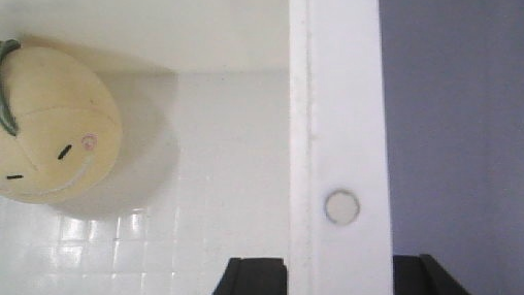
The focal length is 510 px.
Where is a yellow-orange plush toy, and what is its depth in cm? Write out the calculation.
Location: (59, 118)
Opposite edges: (60, 52), (60, 200)
Span in pixels = 200 - 52 = 148 px
Physical span ≈ 8.6 cm
Distance = focal length * physical span / span in pixels = 510 * 8.6 / 148 = 29.6 cm
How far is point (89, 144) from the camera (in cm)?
31.1
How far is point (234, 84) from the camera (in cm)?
32.3
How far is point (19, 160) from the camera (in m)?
0.293
